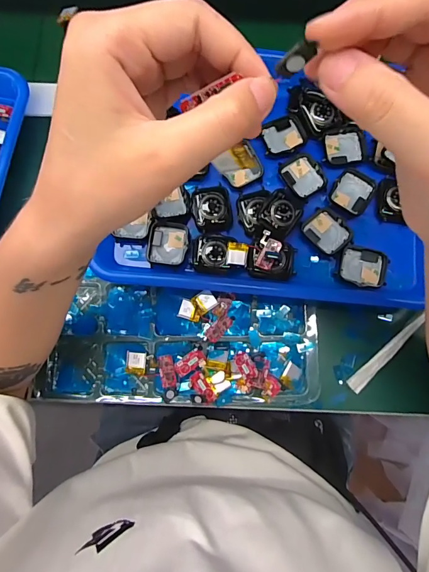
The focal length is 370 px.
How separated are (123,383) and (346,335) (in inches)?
8.63

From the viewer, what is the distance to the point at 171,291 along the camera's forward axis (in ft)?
1.169

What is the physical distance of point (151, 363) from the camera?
34.4 centimetres

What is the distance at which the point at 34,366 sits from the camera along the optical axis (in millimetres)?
280

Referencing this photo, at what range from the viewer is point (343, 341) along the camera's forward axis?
0.355 metres

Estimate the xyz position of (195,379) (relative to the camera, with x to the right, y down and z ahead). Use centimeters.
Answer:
(-1.7, 8.6, 33.4)

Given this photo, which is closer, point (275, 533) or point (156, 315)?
point (275, 533)

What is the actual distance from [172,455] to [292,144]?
34.2 centimetres

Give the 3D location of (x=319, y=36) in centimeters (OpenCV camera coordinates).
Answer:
(3.6, -8.7, 12.8)

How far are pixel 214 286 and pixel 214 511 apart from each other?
186mm

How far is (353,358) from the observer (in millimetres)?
352

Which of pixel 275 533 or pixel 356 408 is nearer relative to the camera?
pixel 275 533

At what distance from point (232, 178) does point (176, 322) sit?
15.0 cm

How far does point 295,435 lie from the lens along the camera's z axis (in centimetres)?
46.3

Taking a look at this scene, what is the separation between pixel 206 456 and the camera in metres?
0.398

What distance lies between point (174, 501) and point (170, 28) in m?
0.302

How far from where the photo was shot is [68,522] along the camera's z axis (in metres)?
0.265

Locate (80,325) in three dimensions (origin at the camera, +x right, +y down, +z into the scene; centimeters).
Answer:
(-13.0, 3.8, 35.4)

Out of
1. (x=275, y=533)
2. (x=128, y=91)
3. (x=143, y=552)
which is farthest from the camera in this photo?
(x=275, y=533)

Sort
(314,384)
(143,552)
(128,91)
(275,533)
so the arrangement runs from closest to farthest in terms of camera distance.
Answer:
(128,91)
(143,552)
(275,533)
(314,384)

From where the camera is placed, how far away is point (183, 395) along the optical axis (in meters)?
0.338

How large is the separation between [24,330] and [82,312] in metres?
0.123

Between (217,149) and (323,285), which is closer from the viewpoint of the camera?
(217,149)
